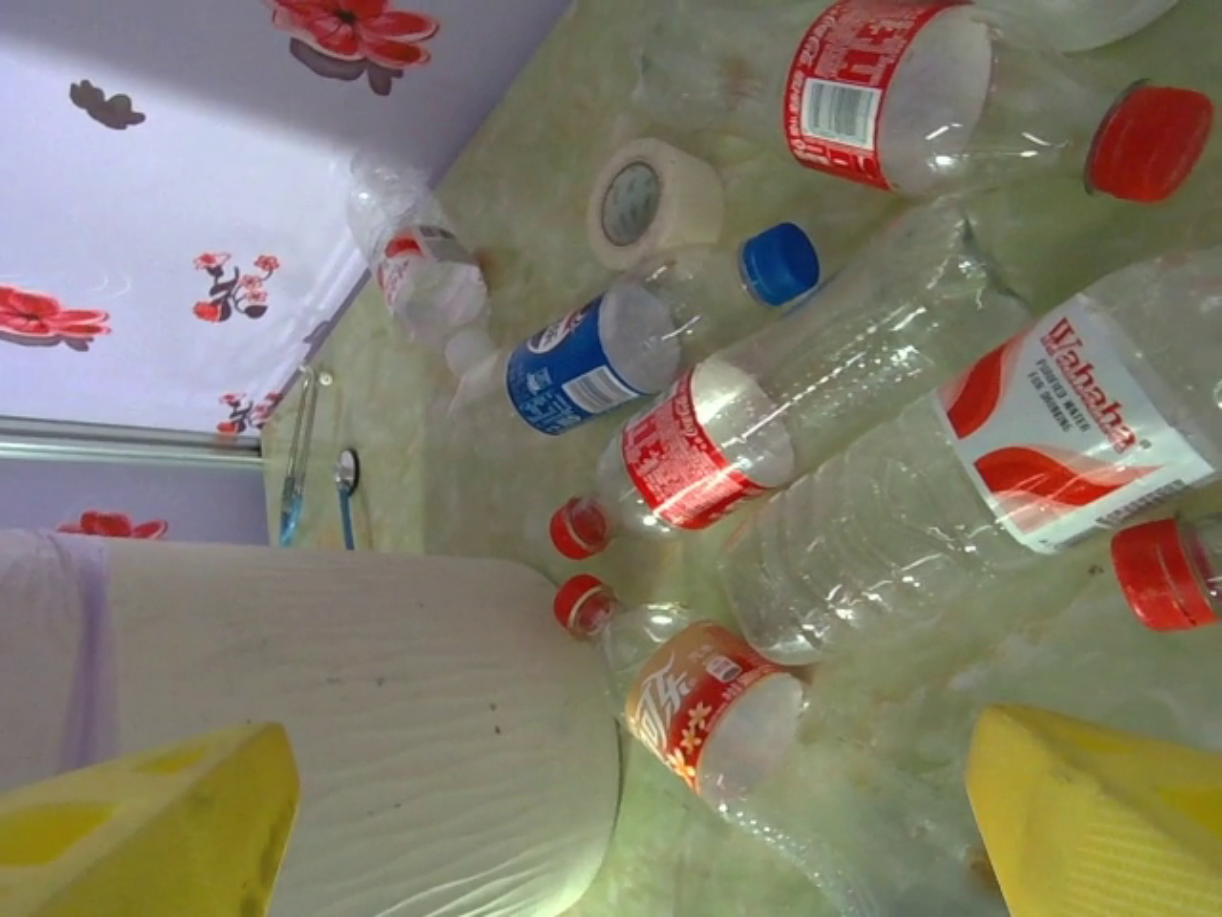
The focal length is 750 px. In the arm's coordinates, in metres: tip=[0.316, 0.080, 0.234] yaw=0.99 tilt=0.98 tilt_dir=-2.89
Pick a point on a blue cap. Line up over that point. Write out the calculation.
Blue cap: at (778, 258)
Going straight down, the gripper lands at: (1139, 635)
Error right in the picture ≈ -0.095 m
Error up in the picture ≈ 0.149 m
Picture right, in the arm's axes = (cos(yaw), sin(yaw)) = (cos(0.99), sin(0.99)) = (0.549, 0.836)
Picture up, in the arm's axes = (-sin(yaw), cos(yaw)) = (-0.836, 0.549)
Move = error right × picture right + error up × picture up = -0.095 × (0.549, 0.836) + 0.149 × (-0.836, 0.549) = (-0.177, 0.002) m
Goal = tip + move = (0.316, 0.080) + (-0.177, 0.002) = (0.139, 0.082) m
Length of the move = √((-0.177)² + 0.002²) = 0.177 m
Already lined up (within 0.02 m)? 0.177 ≥ 0.02, so no
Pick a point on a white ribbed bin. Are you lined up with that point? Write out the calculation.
White ribbed bin: at (451, 730)
Going straight down, the gripper lands at: (1139, 635)
Error right in the picture ≈ -0.226 m
Error up in the picture ≈ -0.040 m
Picture right, in the arm's axes = (cos(yaw), sin(yaw)) = (cos(0.99), sin(0.99)) = (0.549, 0.836)
Picture up, in the arm's axes = (-sin(yaw), cos(yaw)) = (-0.836, 0.549)
Move = error right × picture right + error up × picture up = -0.226 × (0.549, 0.836) + (-0.040) × (-0.836, 0.549) = (-0.091, -0.211) m
Goal = tip + move = (0.316, 0.080) + (-0.091, -0.211) = (0.225, -0.131) m
Length of the move = √((-0.091)² + (-0.211)²) = 0.230 m
Lined up (within 0.02 m)? 0.230 ≥ 0.02, so no
